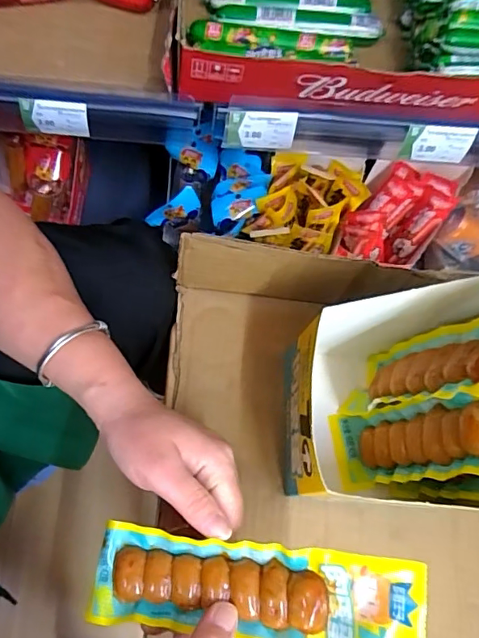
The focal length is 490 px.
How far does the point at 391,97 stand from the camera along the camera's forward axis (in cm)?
54.8

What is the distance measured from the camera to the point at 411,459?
32.2 cm

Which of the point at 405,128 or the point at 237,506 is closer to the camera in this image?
the point at 237,506

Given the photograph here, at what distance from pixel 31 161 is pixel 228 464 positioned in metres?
0.625

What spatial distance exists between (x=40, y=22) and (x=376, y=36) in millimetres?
365

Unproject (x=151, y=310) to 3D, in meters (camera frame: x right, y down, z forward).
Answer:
(-0.076, -0.001, 0.388)

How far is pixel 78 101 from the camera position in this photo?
533mm

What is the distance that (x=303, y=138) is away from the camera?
60.0 centimetres

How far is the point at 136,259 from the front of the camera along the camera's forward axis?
38.7 centimetres

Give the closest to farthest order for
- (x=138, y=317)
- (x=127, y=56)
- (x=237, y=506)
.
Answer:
(x=237, y=506) → (x=138, y=317) → (x=127, y=56)

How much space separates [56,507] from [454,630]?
0.643 m

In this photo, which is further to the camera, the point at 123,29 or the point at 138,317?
the point at 123,29

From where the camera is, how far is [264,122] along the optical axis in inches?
22.39

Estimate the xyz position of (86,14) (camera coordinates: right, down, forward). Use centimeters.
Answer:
(-18.0, -32.6, 58.1)

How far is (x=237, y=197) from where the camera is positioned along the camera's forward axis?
686 millimetres

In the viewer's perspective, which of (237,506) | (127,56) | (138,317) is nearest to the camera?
(237,506)

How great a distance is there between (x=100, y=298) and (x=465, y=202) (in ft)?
1.859

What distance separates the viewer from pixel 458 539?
0.351 m

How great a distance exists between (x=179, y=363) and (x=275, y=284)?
93 mm

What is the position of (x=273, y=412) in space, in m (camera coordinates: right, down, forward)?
(0.021, 0.077, 0.374)

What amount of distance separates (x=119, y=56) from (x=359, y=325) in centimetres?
41.1

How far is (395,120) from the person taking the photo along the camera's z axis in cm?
58.1
